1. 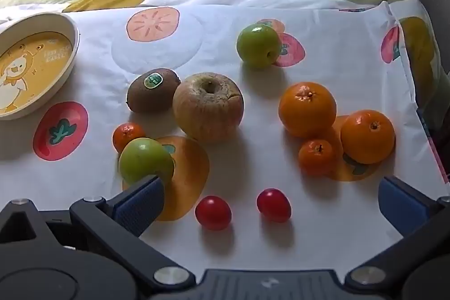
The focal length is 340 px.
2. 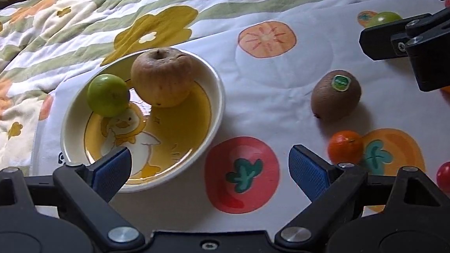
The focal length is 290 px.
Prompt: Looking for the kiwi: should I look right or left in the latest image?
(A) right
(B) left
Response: A

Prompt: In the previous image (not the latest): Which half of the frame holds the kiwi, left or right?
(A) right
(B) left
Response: B

